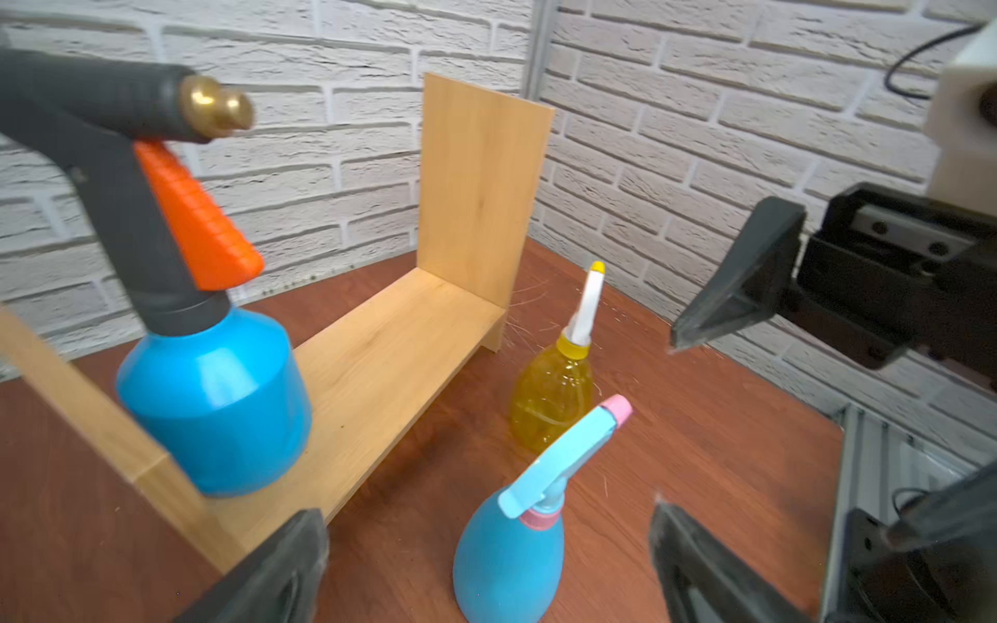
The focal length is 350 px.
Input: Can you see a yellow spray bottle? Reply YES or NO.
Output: YES
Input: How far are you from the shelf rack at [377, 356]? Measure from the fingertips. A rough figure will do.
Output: about 30 centimetres
